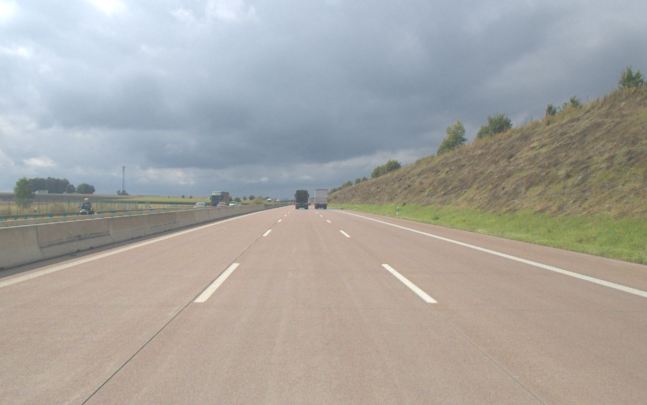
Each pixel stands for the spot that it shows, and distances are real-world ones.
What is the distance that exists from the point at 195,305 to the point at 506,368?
16.2 feet

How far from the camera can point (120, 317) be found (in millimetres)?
8670

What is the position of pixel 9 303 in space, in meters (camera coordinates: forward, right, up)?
(9.76, -4.51, -1.39)

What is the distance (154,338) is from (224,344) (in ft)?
2.76

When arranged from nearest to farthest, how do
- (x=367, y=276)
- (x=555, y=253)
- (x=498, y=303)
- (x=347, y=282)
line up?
(x=498, y=303) → (x=347, y=282) → (x=367, y=276) → (x=555, y=253)

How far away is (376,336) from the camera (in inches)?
301

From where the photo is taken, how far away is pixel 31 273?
13547 mm

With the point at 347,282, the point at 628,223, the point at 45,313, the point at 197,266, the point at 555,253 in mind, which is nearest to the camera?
the point at 45,313

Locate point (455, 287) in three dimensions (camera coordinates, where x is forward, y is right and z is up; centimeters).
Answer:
(1215, 233, -143)

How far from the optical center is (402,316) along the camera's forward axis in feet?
29.3

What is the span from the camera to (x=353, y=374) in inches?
238

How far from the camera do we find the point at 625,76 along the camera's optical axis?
63131 mm

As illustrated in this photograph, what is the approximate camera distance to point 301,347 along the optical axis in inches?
281

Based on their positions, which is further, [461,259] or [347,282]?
[461,259]

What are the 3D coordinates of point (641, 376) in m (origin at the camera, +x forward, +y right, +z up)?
(6.13, 2.83, -1.48)

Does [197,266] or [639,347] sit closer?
[639,347]

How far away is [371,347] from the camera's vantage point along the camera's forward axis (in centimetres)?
706

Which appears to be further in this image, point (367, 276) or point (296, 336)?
point (367, 276)

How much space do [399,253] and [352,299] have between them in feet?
29.5

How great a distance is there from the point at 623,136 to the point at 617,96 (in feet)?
51.6

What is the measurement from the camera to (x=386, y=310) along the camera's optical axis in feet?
31.5

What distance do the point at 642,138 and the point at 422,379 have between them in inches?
1506

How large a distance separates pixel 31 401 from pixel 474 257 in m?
14.8
